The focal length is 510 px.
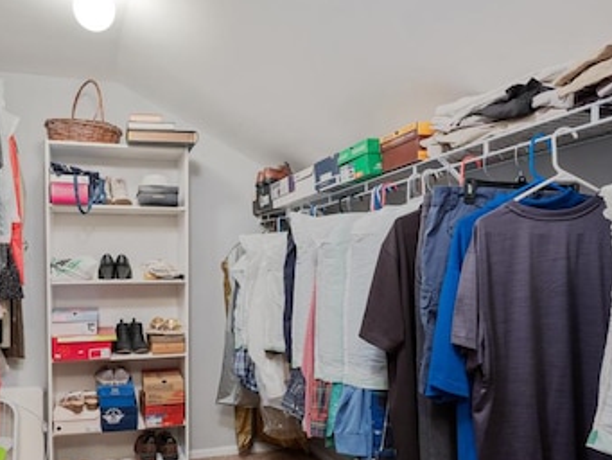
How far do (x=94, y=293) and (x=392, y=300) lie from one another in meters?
1.92

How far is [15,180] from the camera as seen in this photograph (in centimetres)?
203

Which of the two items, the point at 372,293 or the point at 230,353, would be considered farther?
the point at 230,353

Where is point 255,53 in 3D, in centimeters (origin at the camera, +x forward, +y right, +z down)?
(201, -21, -66)

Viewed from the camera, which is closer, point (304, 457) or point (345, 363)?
point (345, 363)

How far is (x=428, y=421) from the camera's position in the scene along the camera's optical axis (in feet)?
4.27

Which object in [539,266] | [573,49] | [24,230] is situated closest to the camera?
[539,266]

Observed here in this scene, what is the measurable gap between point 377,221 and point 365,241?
0.23 feet

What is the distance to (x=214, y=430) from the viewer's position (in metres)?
2.95

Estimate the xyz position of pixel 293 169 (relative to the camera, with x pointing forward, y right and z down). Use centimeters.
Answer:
(301, -9, -33)

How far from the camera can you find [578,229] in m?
1.25

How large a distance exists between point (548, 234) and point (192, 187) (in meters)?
2.14

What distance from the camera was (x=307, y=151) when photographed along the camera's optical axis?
271 centimetres

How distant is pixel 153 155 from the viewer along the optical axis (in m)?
2.77

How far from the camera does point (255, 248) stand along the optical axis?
2.34 meters

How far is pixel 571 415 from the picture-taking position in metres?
1.17

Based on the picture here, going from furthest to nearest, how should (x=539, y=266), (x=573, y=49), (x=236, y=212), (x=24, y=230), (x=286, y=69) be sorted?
(x=236, y=212) → (x=24, y=230) → (x=286, y=69) → (x=573, y=49) → (x=539, y=266)

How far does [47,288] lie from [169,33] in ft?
4.43

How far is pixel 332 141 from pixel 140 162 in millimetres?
1140

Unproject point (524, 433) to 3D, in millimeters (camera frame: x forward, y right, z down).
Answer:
(1154, 468, 449)

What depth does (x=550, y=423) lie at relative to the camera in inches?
46.3

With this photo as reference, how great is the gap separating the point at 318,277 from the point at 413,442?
618 mm

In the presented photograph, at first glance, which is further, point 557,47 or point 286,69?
point 286,69
